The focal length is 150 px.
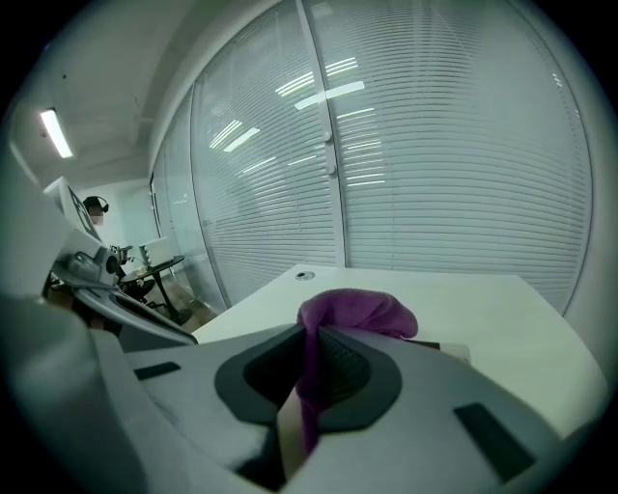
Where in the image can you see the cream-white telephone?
[454,348]

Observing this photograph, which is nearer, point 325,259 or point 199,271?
point 325,259

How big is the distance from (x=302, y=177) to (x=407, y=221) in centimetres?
37.9

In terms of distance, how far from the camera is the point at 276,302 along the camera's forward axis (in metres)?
0.344

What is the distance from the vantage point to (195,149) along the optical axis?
0.794 m

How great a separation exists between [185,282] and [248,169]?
2203mm

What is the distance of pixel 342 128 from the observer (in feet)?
1.259

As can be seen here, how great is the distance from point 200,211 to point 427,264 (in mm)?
1379

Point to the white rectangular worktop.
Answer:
(501, 317)

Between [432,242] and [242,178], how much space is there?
2.685ft

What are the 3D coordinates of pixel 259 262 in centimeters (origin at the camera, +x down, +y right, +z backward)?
(8.1, -26.7, -75.8)

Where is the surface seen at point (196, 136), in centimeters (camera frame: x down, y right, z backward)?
(-82.8, -83.4, -75.8)

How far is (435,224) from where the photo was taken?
0.345 metres

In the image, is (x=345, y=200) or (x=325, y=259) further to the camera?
(x=325, y=259)

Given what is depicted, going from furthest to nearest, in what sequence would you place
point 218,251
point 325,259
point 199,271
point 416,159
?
point 199,271 > point 218,251 > point 325,259 > point 416,159

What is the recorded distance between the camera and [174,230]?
58.49 inches

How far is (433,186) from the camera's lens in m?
0.319

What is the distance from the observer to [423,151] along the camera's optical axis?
0.986 ft

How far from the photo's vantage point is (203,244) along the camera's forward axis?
1037mm
